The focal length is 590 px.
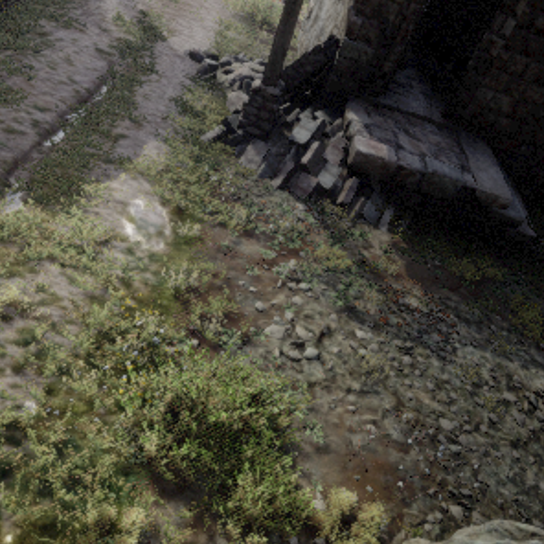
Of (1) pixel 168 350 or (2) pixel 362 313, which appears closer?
(1) pixel 168 350

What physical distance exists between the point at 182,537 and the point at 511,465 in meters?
4.46

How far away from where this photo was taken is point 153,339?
682cm

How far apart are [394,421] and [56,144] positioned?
21.5 ft

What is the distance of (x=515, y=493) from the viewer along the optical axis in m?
6.88

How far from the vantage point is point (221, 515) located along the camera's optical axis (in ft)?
17.9

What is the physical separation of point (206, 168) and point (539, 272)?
23.2 ft

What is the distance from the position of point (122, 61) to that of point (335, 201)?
17.3 ft

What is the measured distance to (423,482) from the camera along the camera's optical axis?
6538 millimetres

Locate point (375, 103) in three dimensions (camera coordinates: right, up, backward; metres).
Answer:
(2.27, 3.52, -12.96)

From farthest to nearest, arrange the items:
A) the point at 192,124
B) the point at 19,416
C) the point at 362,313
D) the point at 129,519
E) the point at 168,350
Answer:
the point at 192,124 > the point at 362,313 > the point at 168,350 > the point at 19,416 > the point at 129,519

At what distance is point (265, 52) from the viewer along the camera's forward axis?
16403mm

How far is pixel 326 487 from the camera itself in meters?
5.87

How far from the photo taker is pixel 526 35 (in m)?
12.1

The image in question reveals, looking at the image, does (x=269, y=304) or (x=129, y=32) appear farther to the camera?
(x=129, y=32)

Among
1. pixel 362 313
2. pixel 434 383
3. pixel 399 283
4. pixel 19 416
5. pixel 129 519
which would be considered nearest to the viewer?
pixel 129 519

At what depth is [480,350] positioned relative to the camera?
29.9 ft

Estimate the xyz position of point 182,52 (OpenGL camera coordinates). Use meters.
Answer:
(-1.97, 4.90, -14.21)

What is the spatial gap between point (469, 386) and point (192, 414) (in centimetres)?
422

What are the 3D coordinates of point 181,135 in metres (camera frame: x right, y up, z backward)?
(-1.61, 2.42, -11.20)

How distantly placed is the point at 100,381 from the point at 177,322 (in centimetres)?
143

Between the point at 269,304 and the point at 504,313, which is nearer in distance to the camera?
the point at 269,304

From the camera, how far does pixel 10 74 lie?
10743 mm
